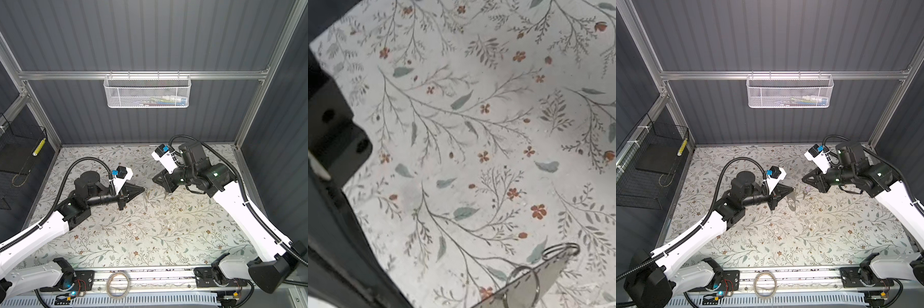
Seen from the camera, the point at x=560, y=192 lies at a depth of 0.44 meters.
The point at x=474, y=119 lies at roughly 0.52 meters from the camera.
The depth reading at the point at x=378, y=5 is 0.68 meters.
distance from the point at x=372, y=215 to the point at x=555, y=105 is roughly 0.25 meters
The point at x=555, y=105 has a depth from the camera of 0.48 meters.
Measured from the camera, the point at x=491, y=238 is 0.44 meters away.
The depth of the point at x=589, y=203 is 0.42 meters.
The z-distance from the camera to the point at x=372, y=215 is 0.51 meters.
